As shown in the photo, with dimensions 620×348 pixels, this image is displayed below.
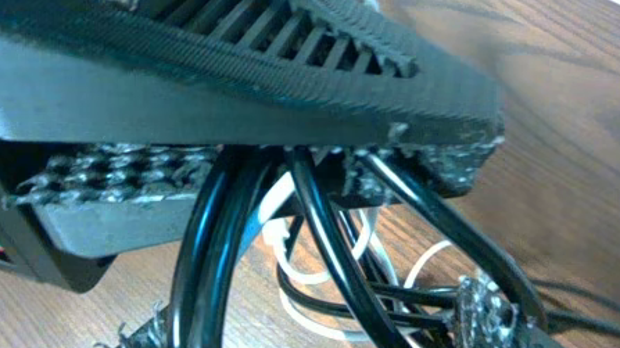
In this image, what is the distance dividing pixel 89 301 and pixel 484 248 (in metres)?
0.308

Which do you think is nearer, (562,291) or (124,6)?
(124,6)

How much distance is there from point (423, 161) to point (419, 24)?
0.324 metres

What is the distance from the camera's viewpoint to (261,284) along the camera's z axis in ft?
1.009

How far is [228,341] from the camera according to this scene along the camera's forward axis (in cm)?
29.6

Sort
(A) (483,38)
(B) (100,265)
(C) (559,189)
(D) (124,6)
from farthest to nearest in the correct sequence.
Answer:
(A) (483,38)
(C) (559,189)
(B) (100,265)
(D) (124,6)

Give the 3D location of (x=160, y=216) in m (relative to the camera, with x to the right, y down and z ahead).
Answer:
(-0.026, 0.008, 0.080)

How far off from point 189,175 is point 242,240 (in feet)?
0.048

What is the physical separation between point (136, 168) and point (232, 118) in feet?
0.083

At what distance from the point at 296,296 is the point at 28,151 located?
247 mm

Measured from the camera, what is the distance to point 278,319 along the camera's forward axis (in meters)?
0.298

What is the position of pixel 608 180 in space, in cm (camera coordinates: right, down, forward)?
(21.0, 0.5, 30.9)

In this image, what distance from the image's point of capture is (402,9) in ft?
1.244

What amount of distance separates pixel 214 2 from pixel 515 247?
0.280m

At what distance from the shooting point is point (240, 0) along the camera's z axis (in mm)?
84

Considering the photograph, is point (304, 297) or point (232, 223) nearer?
point (232, 223)

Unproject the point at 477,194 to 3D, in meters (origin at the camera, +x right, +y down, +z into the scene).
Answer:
(0.119, 0.015, 0.315)

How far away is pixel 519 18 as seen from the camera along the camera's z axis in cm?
36.4

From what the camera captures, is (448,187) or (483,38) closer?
(448,187)

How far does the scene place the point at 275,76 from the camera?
0.206 feet

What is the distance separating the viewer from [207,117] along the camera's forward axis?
0.062 metres

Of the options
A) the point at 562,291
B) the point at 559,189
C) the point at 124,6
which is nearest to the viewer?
the point at 124,6

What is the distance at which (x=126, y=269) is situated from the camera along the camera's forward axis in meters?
0.322
